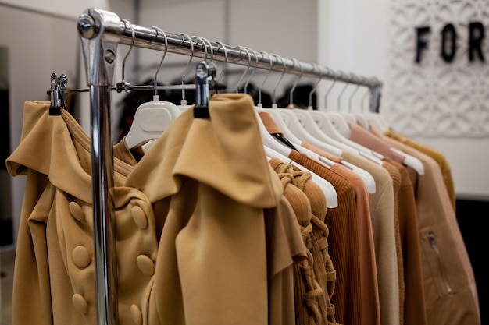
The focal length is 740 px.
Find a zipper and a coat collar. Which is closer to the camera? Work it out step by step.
Zipper: at (439, 259), depth: about 154.1 cm
Coat collar: at (211, 156), depth: about 98.5 cm
Depths: 98.5 < 154.1
Closer: coat collar
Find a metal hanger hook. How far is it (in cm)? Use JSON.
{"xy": [126, 56], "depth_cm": 111.7}
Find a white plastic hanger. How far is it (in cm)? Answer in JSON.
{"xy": [286, 151], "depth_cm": 127.3}
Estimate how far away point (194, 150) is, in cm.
98.2
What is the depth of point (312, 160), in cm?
126.5
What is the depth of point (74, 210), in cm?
112.5
